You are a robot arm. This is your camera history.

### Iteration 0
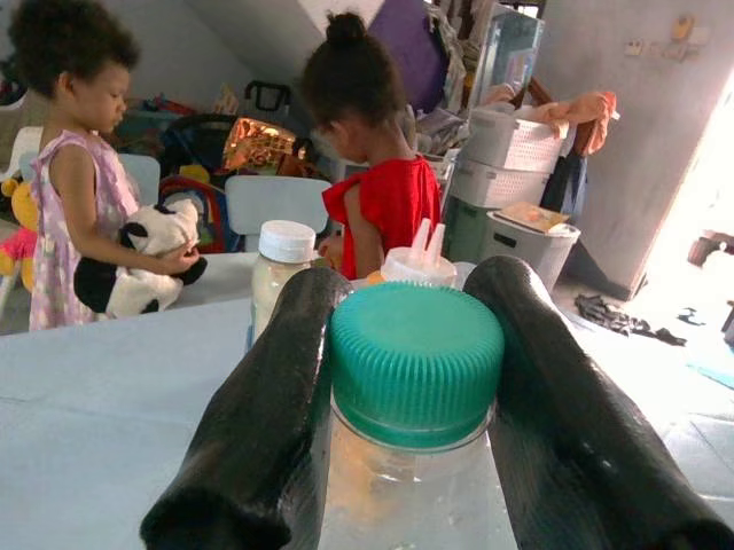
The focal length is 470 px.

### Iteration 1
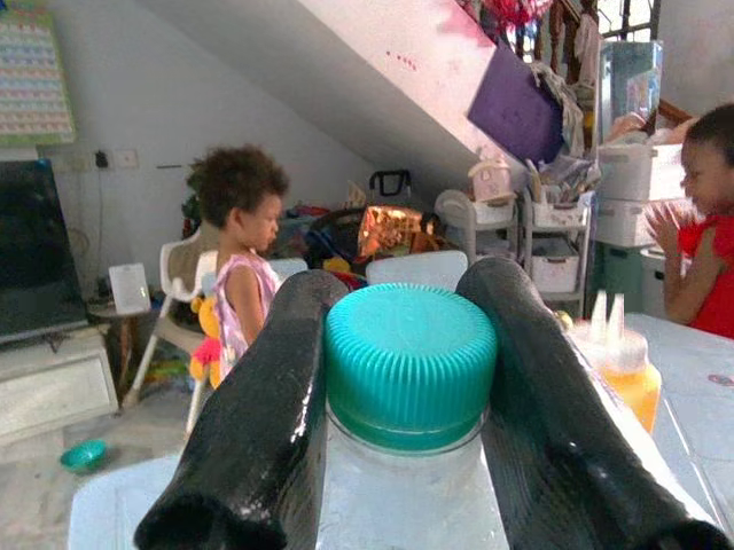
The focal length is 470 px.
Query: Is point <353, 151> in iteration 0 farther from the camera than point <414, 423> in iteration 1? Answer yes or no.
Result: Yes.
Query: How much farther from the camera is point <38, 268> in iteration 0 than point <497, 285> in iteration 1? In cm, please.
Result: 84.9 cm.
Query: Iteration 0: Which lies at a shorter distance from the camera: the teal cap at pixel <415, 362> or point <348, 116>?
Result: The teal cap at pixel <415, 362>.
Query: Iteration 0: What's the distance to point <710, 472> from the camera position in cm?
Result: 40.1 cm.
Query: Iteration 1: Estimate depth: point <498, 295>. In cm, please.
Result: 8.6 cm.
